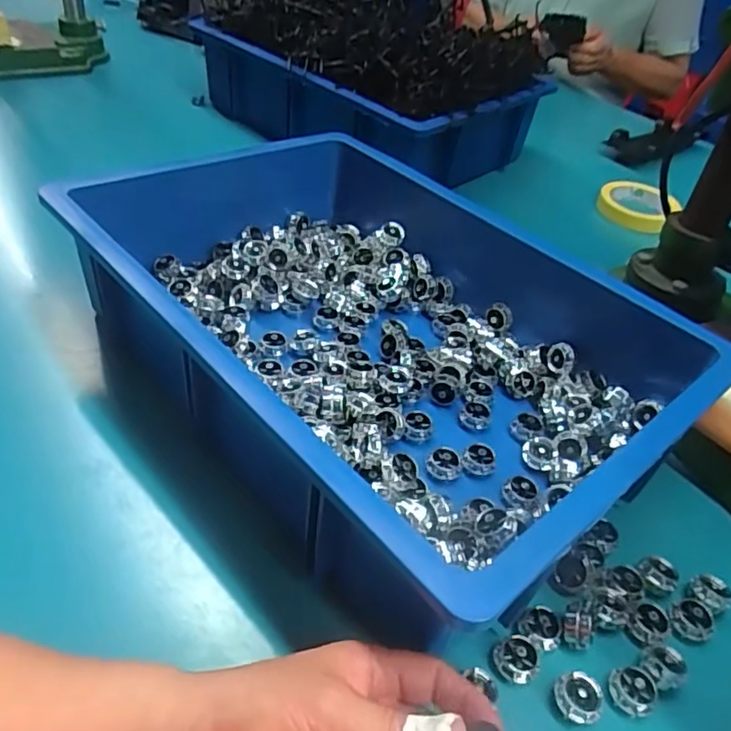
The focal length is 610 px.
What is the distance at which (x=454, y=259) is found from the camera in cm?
59.0

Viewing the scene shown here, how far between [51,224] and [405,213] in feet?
5.989

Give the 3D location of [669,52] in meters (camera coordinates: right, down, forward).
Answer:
(0.790, -0.814, 1.586)

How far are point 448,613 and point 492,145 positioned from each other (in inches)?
30.29

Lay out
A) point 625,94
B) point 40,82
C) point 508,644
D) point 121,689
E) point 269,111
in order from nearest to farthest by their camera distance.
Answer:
point 121,689, point 508,644, point 269,111, point 40,82, point 625,94

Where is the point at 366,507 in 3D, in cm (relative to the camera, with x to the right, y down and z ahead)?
(0.1, 6.6, 28.3)

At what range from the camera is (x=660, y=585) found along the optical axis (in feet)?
1.295

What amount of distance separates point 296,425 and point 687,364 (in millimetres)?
314

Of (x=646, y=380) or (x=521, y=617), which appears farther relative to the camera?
(x=646, y=380)

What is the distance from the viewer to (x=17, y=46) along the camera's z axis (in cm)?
111.3

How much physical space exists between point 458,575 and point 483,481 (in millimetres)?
183

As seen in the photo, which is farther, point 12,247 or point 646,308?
point 12,247

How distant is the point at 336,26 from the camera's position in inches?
33.06

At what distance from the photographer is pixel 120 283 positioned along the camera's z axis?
407mm

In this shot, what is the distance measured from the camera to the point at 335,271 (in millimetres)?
591

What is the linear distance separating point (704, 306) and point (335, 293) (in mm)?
358

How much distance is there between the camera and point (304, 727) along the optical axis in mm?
240

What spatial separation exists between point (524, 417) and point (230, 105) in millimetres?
790

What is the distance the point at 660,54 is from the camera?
160.9 cm

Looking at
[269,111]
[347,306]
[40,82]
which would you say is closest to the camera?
[347,306]

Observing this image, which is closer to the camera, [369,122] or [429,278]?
[429,278]

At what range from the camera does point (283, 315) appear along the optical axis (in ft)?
1.835

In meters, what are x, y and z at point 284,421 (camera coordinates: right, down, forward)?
(-0.042, 0.029, 0.318)
